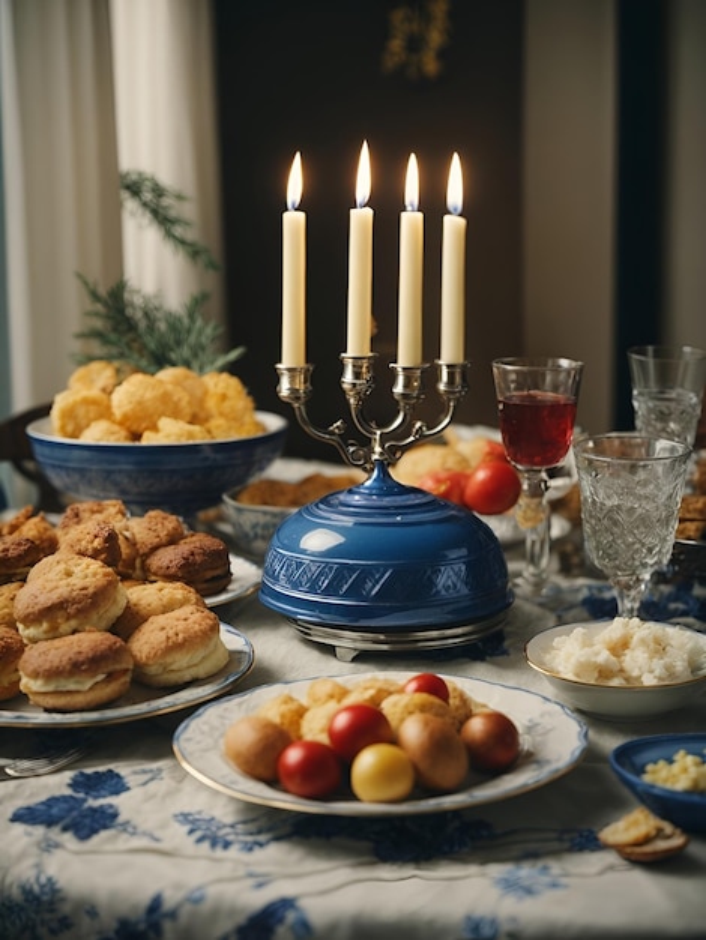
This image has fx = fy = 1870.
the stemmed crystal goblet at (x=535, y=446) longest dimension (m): 0.2
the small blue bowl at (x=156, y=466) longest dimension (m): 0.2
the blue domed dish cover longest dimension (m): 0.2
